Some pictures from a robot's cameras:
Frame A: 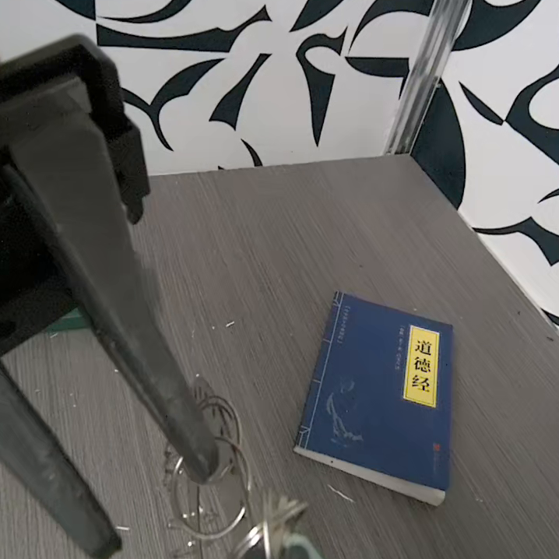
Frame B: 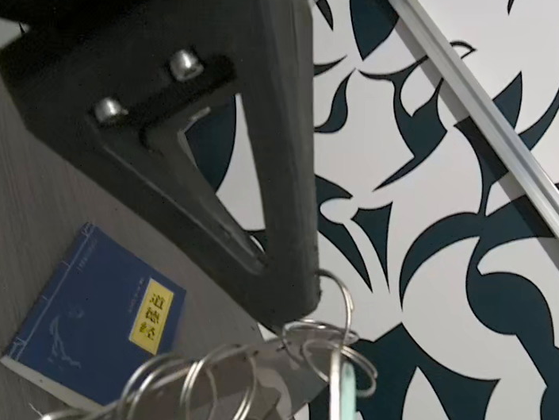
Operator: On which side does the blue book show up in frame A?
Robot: Right.
